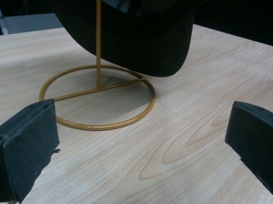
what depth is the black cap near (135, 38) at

It's 20.9 centimetres away.

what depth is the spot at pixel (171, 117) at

It's 23.2 centimetres away.

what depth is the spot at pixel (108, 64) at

It's 33.9 centimetres away.

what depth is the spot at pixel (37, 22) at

It's 150.8 centimetres away.

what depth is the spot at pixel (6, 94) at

It's 23.8 centimetres away.

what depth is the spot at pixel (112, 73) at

It's 31.3 centimetres away.

